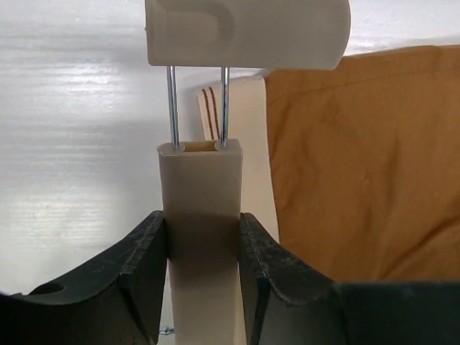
Wedging a spacer between the wooden clip seen at [246, 28] and the underwear seen at [379, 165], should it be placed just right or left of the underwear seen at [379, 165] in the image?
Answer:
left
If the photo were cut vertically halfway between the wooden clip seen at [246, 28] and the underwear seen at [379, 165], would the wooden clip seen at [246, 28] be on the right or left piece?
Answer:
left
If you set aside whichever of the wooden clip seen at [246, 28] and the underwear seen at [379, 165] is farther from the camera, is the underwear seen at [379, 165] what remains?
Answer:
no
A list sorted from nearest to farthest from the camera puts the underwear seen at [379, 165] before the wooden clip seen at [246, 28]. Is that order wrong or correct?
Answer:
wrong
